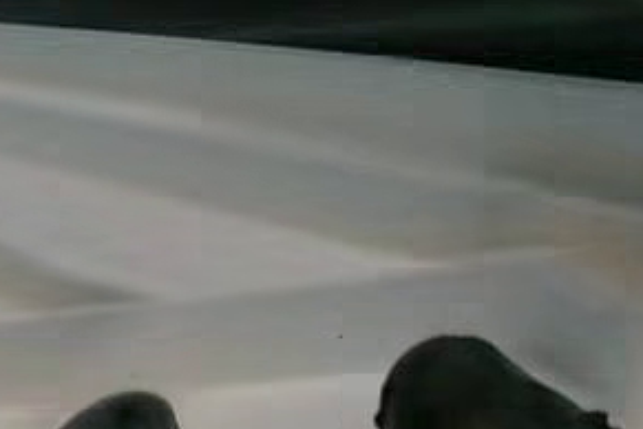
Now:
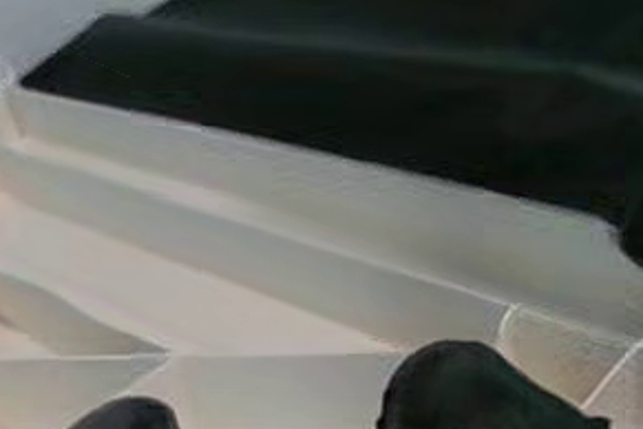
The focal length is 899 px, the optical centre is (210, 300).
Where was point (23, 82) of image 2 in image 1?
out of view
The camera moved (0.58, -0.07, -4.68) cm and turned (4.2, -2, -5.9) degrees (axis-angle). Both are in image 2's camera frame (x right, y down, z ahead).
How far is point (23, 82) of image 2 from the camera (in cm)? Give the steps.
Match in image 1: out of view, so can't triangulate
Depth by eye ≈ 60.2 cm
